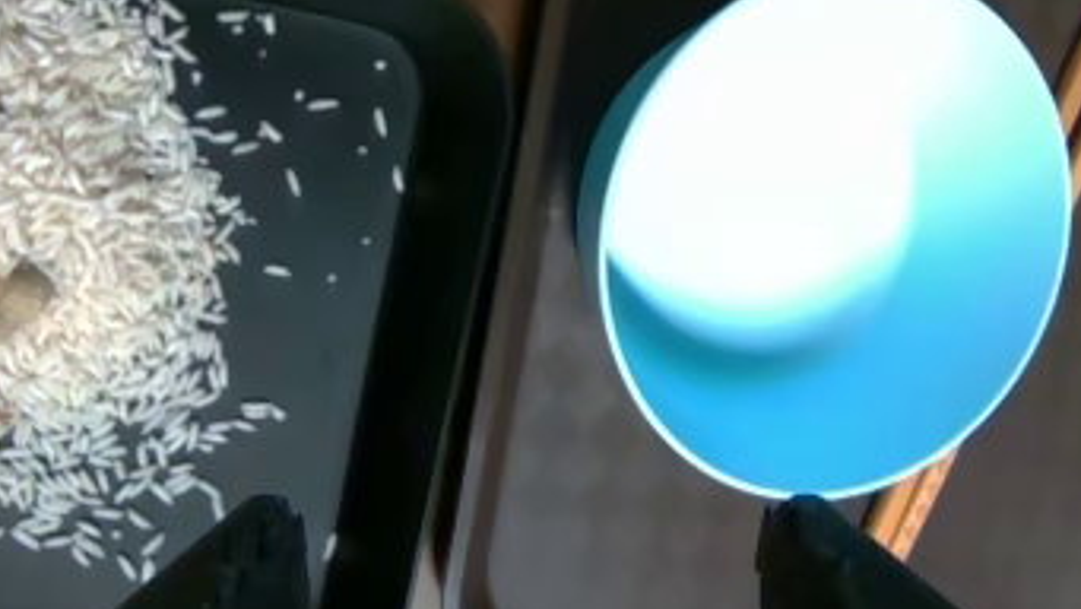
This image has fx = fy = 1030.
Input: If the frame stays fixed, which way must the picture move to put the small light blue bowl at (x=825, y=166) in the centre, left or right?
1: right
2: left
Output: 2: left
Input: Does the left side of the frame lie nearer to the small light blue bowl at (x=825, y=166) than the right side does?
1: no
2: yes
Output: 1: no
